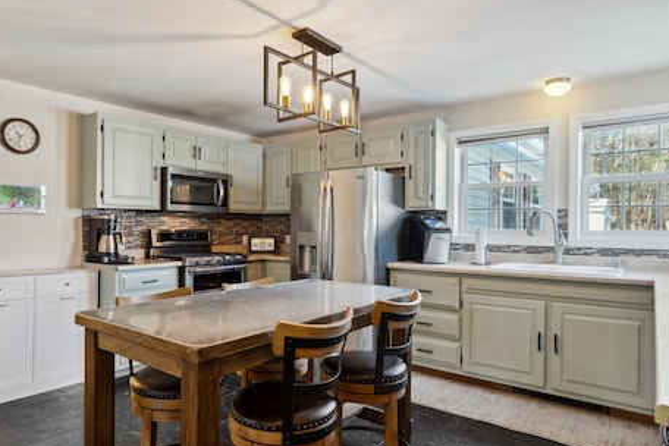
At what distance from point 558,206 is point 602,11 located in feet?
5.55

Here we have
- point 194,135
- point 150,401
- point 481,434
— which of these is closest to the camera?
point 150,401

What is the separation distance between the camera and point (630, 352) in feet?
9.55

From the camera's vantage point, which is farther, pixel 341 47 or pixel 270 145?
pixel 270 145

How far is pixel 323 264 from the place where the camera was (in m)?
4.05

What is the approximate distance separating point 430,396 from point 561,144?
89.7 inches

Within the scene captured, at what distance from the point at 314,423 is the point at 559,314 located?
2298 millimetres

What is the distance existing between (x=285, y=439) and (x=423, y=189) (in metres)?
3.00

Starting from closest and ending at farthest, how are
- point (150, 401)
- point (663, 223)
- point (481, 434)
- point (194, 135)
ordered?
point (150, 401) < point (481, 434) < point (663, 223) < point (194, 135)

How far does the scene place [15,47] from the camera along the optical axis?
108 inches

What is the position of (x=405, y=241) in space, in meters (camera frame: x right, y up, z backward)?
(0.66, -0.18, -4.26)

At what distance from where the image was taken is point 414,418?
113 inches

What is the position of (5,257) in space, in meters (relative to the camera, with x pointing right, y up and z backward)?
(-2.58, -0.27, -3.30)

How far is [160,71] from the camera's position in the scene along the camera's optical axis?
325cm

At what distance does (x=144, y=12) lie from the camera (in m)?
2.36

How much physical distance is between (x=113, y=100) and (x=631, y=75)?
4.22 metres

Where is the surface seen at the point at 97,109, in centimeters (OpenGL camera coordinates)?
(-217, 104, -396)

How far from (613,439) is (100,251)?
153 inches

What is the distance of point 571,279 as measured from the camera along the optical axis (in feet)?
10.1

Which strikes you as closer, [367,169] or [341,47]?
[341,47]

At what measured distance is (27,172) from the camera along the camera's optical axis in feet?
11.3

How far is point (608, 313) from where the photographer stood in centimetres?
298
